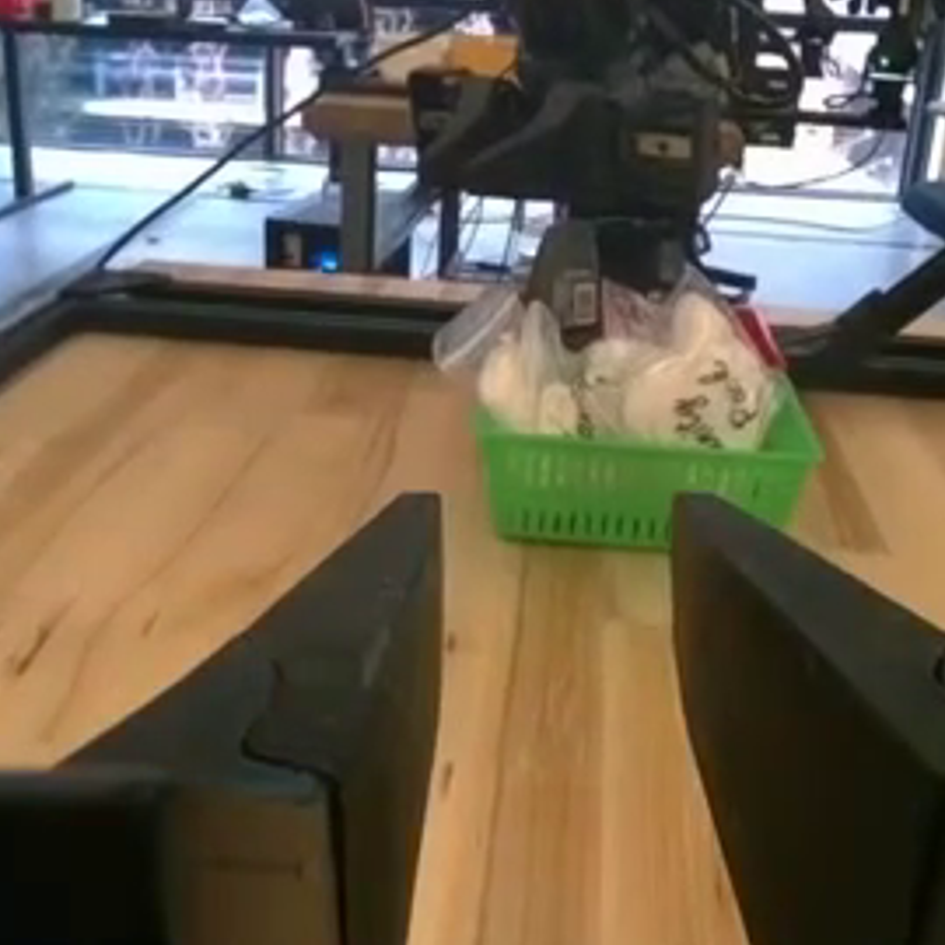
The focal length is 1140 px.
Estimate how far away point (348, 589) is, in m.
0.081
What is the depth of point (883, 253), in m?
3.765
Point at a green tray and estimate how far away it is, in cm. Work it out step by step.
Pixel: (582, 491)
Edges: (489, 487), (820, 456)
Size in the image = √((820 - 489)² + (487 - 456)²) = 332 px
Actual size ≈ 14.3 cm
Distance from the camera = focal length × actual size / size in the image = 1140 × 14.3 / 332 = 49.1 cm
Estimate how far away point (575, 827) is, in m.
0.348
